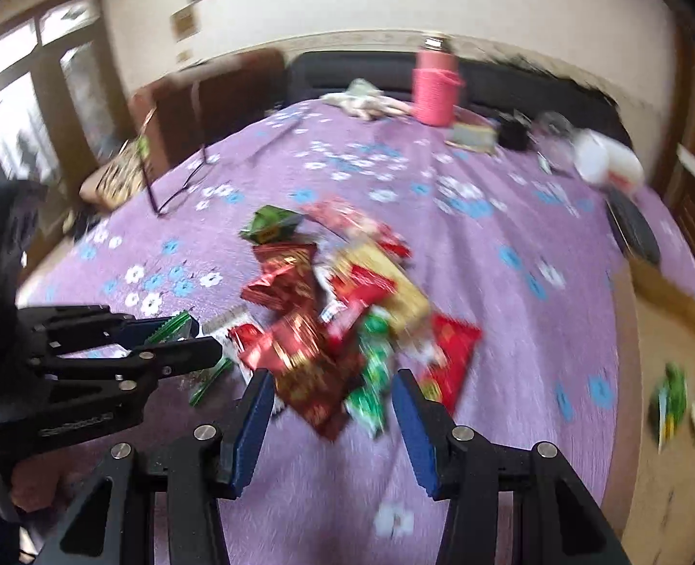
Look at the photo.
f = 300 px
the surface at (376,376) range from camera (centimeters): 15.5
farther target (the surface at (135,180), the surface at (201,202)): surface at (135,180)
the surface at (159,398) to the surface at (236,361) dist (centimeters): 6.2
